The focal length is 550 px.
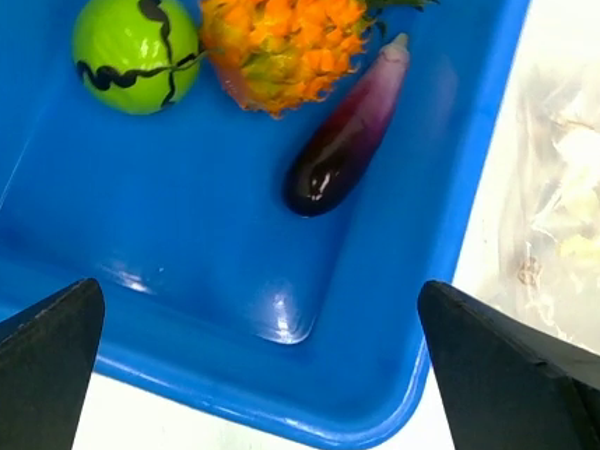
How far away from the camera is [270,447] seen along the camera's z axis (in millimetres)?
379

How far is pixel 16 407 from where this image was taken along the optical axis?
94 mm

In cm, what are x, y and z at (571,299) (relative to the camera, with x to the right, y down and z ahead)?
(21.3, 5.9, 43.8)

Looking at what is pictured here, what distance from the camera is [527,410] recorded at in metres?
0.092

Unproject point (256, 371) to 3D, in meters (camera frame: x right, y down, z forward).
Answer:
(-0.024, 0.081, 0.302)

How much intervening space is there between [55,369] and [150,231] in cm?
27.7

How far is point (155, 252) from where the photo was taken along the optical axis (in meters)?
0.381

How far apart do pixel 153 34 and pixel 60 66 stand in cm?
11.3

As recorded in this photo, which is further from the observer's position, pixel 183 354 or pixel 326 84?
pixel 326 84

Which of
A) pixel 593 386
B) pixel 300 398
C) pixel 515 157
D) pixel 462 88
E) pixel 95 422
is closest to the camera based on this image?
pixel 593 386

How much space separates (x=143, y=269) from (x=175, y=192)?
0.195 feet

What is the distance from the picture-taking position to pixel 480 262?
1.406ft

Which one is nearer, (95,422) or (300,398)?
(300,398)

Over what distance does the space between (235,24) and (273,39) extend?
25mm

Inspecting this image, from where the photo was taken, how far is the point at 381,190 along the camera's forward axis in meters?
0.370

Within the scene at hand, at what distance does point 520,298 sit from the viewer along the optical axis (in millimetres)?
430

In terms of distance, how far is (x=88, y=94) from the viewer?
0.390m

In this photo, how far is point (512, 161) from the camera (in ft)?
1.467

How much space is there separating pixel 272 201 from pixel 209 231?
5.1 cm

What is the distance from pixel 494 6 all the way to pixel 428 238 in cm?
14.7

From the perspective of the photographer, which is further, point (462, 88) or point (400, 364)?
point (462, 88)

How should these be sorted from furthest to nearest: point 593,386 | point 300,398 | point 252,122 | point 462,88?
1. point 252,122
2. point 462,88
3. point 300,398
4. point 593,386

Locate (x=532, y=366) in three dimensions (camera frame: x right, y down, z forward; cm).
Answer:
(3.8, 2.3, 9.1)
